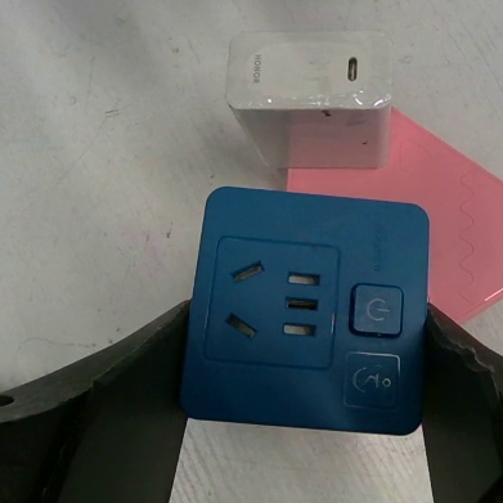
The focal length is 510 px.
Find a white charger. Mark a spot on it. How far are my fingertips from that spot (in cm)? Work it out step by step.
Where the fingertips would meet: at (307, 314), depth ≈ 14.9 cm
White charger: at (310, 97), depth ≈ 16.3 cm
Ahead = object depth − fingertip depth = 16.3 − 14.9 = 1.4 cm
Right of the fingertips ≈ 0.1 cm
Down from the fingertips ≈ -6.9 cm
Distance = √(ahead² + right² + down²) = √(1.4² + 0.1² + (-6.9)²) = 7.0 cm
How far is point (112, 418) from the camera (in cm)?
8.8
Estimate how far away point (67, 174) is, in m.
0.235
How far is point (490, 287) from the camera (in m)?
0.200
